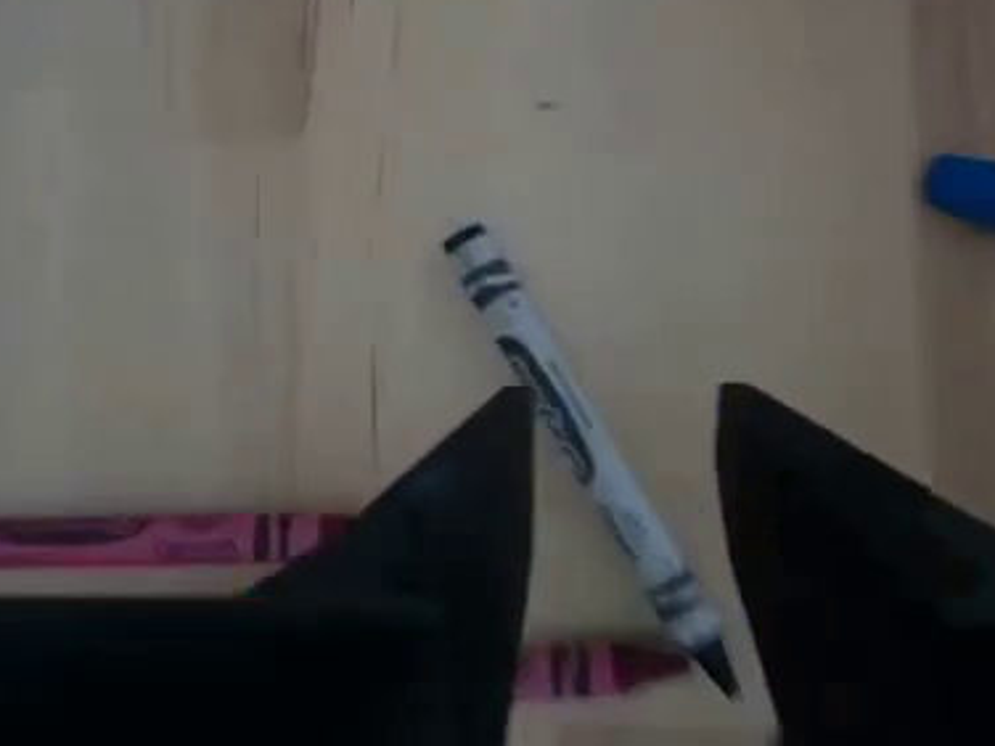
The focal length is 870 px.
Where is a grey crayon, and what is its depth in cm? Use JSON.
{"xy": [578, 443], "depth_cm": 14.9}
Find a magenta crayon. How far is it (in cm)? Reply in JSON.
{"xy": [107, 540], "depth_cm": 15.1}
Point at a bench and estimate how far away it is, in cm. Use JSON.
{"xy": [742, 33], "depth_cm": 15.7}
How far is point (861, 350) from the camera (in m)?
0.150
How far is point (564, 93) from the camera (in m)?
0.158
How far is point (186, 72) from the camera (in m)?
0.164
